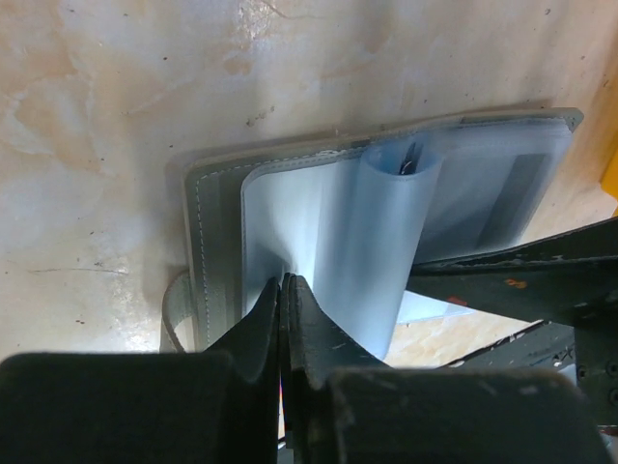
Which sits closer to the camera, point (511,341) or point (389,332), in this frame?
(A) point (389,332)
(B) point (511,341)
A
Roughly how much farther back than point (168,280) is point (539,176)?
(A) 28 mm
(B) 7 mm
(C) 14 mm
A
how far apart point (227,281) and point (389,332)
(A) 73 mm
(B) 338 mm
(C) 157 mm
A
